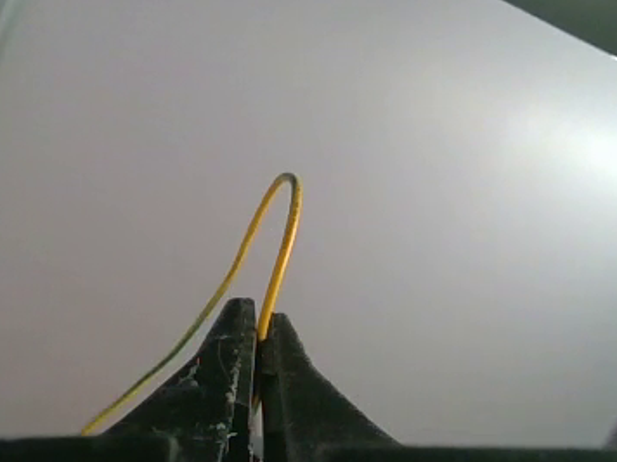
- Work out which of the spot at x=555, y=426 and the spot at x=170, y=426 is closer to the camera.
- The spot at x=170, y=426.
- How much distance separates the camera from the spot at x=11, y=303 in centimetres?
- 93.0 centimeters.
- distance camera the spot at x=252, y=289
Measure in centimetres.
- 93.7 centimeters.
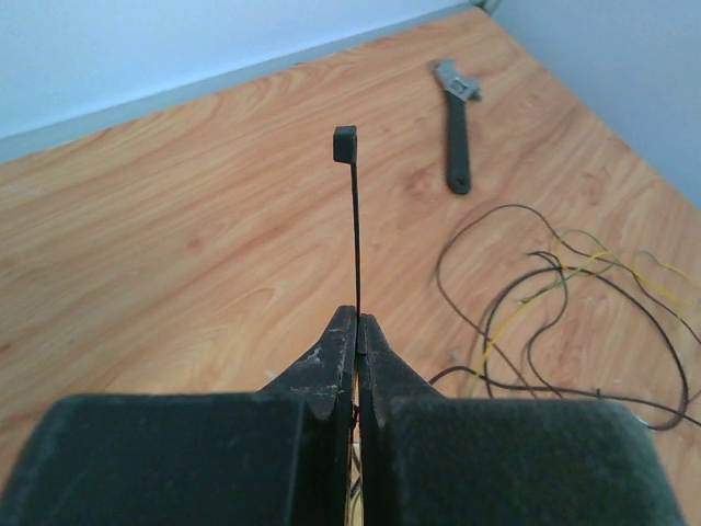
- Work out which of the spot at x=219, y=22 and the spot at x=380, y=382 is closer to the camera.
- The spot at x=380, y=382.
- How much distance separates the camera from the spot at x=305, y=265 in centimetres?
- 27.9 centimeters.
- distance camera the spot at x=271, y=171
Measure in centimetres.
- 30.6 centimeters.
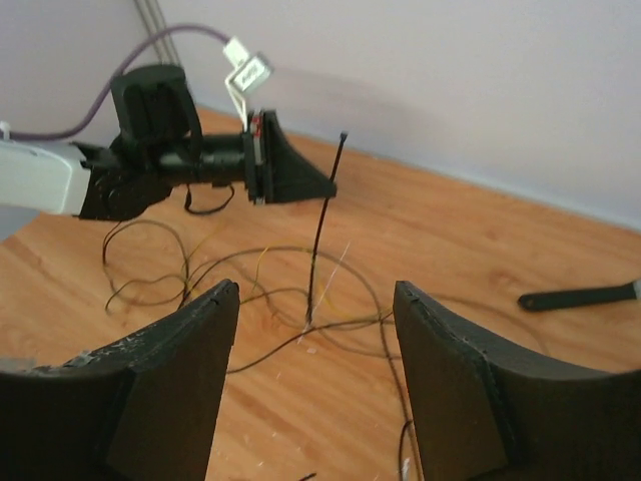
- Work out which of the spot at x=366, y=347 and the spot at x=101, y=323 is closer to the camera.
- The spot at x=366, y=347.
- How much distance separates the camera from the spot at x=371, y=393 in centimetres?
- 41.7 centimeters.
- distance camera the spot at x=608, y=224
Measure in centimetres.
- 51.8 centimeters.
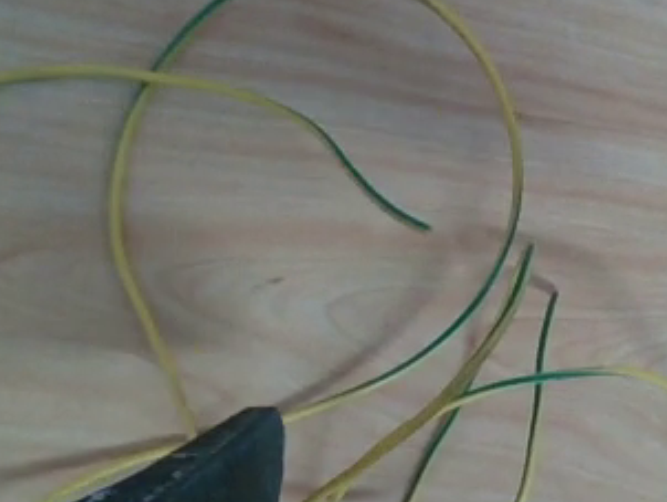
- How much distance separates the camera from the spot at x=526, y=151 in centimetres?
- 17.6 centimeters.
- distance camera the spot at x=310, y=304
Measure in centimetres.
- 17.0 centimeters.
